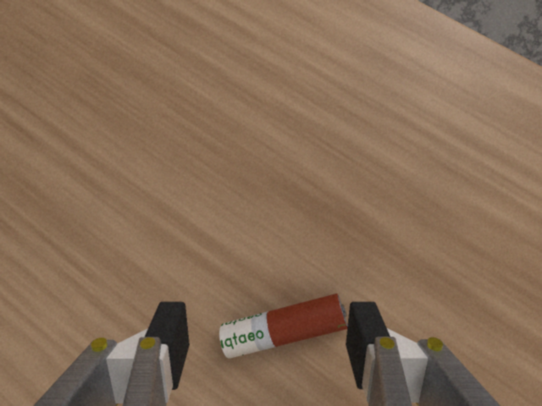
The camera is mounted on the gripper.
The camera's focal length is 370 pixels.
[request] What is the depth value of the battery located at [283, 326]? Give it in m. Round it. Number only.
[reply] 0.18
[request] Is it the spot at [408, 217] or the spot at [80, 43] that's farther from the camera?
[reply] spot at [80, 43]
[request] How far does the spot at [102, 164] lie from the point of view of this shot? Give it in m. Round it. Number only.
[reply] 0.23
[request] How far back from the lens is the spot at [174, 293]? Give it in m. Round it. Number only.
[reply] 0.21
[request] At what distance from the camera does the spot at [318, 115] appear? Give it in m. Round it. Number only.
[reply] 0.20
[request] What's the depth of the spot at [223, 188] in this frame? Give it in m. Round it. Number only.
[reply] 0.21
